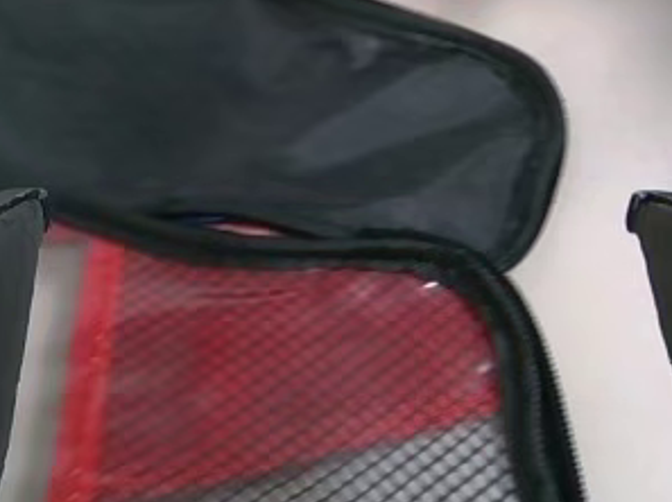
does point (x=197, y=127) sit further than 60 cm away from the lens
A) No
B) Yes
A)
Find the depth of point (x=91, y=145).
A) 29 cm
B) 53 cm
A)
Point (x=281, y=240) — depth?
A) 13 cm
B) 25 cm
B)
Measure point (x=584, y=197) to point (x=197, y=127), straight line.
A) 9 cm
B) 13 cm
B)
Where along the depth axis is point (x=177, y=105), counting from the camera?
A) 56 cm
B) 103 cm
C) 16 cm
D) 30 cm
D)
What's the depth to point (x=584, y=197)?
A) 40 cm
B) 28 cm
B)
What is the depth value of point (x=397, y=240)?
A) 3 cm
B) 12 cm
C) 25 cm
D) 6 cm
C)
